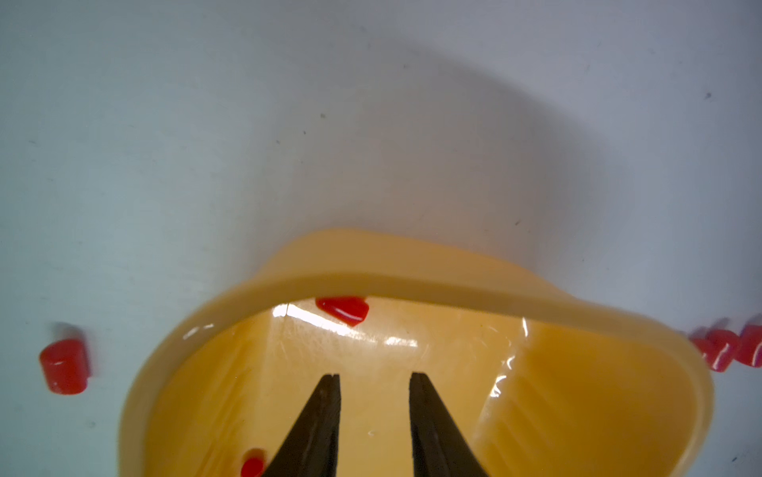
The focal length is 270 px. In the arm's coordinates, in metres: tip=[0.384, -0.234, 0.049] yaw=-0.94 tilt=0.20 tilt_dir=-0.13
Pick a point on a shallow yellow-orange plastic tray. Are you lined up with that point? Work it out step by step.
Shallow yellow-orange plastic tray: at (575, 390)
Spot straight below the gripper: (366, 319)
Offset right in the picture ≈ 0.089 m
Offset up in the picture ≈ -0.020 m
Picture right, in the arm's axes = (cos(yaw), sin(yaw)) = (cos(-0.94), sin(-0.94)) = (0.590, -0.808)
Picture up, in the arm's axes = (-sin(yaw), cos(yaw)) = (0.808, 0.590)
Move = offset right * picture right + offset up * picture up = 0.089 * (0.590, -0.808) + (-0.020) * (0.808, 0.590) = (0.036, -0.084) m
New position = tip + move = (0.384, -0.234) + (0.036, -0.084) = (0.420, -0.318) m
Length of the move = sqrt(0.036^2 + (-0.084)^2) = 0.091 m
Lined up (within 0.02 m)? 0.091 >= 0.02, so no
